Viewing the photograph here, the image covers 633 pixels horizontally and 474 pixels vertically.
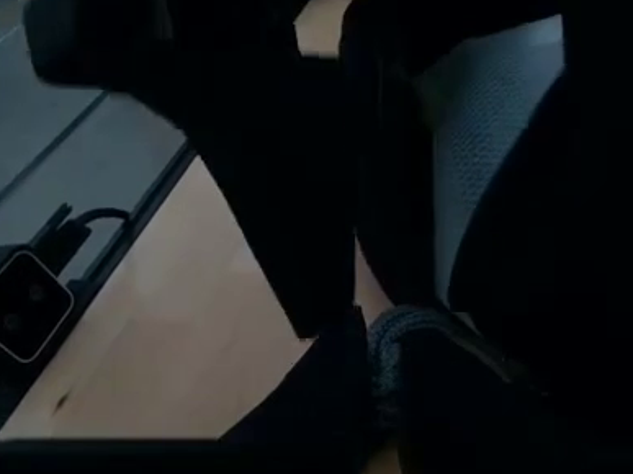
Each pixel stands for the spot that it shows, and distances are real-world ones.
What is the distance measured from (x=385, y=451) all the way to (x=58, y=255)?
199mm

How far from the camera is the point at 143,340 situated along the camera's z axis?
0.873ft

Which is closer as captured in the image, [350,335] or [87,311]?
[350,335]

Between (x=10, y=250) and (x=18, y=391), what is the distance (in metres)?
0.07

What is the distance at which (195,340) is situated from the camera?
25.7 cm

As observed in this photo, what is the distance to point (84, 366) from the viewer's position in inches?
10.40

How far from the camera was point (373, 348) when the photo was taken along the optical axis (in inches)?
3.51

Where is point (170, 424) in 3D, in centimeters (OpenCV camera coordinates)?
(-6.2, 8.0, 22.7)

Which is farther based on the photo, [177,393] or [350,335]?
[177,393]

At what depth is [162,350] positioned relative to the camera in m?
0.26

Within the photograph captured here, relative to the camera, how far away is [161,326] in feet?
0.89

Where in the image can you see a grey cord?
(393, 339)

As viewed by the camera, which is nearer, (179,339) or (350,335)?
(350,335)

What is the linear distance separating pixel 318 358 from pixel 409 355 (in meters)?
0.01

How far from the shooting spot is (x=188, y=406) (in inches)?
9.08

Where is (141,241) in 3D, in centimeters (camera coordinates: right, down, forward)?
(-10.7, 0.3, 32.7)

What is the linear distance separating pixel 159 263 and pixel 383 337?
9.32 inches

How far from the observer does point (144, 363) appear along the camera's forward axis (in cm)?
25.5
